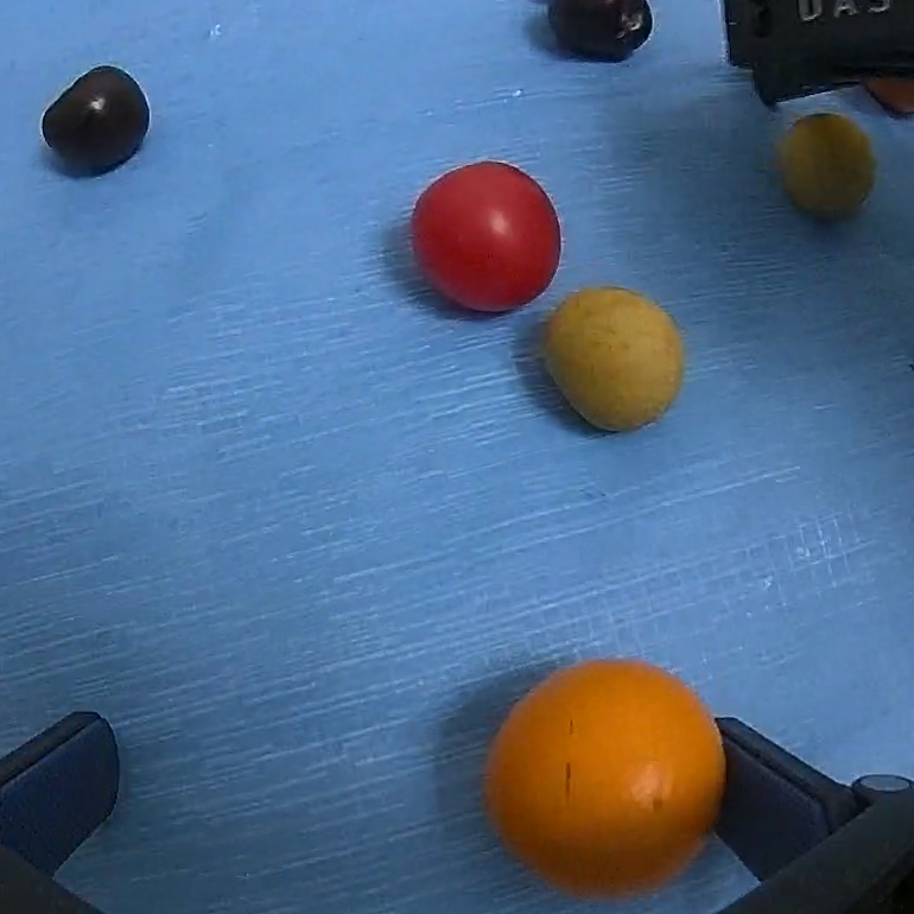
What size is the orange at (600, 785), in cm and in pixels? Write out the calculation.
True size ≈ 3.6 cm
Edge pixels: (539, 878), (674, 676)
Apparent size = √((674 − 539)² + (878 − 676)²) = 243 px
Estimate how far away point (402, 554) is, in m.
0.162
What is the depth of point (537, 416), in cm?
17.2
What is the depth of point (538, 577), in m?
0.160
